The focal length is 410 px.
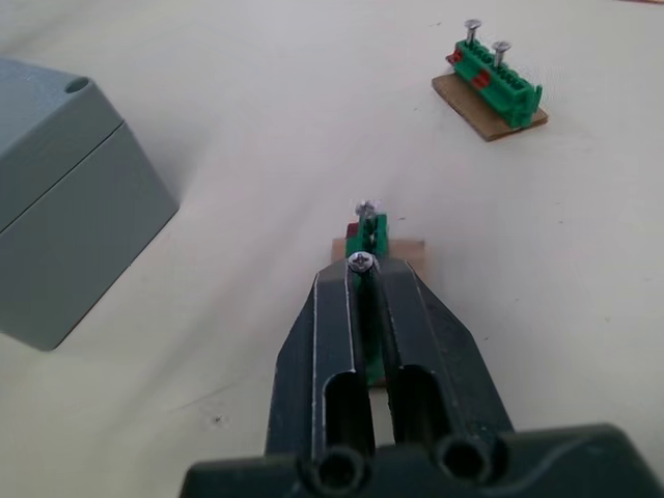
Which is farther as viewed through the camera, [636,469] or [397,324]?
[397,324]

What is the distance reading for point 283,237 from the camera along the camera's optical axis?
14.4 centimetres

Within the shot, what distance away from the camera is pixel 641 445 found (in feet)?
0.316

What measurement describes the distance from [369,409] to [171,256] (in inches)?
4.07

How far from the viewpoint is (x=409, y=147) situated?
164 millimetres

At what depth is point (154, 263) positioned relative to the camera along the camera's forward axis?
143mm

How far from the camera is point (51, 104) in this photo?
104mm

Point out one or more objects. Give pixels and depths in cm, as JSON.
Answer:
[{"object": "small green terminal block", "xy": [368, 236], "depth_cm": 11.2}]

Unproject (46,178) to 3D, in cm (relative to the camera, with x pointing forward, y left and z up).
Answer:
(10.7, 7.7, 1.8)

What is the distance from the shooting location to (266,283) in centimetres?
13.4

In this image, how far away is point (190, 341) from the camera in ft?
0.408

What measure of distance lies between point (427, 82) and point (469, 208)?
0.078 metres

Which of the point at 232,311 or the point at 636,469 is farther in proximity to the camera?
the point at 232,311

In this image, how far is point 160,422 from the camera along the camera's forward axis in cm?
11.0

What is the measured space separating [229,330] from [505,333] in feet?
0.270

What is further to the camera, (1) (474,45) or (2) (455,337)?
(1) (474,45)

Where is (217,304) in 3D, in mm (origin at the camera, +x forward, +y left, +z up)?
(131, 37, -19)

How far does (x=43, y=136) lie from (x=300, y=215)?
80mm
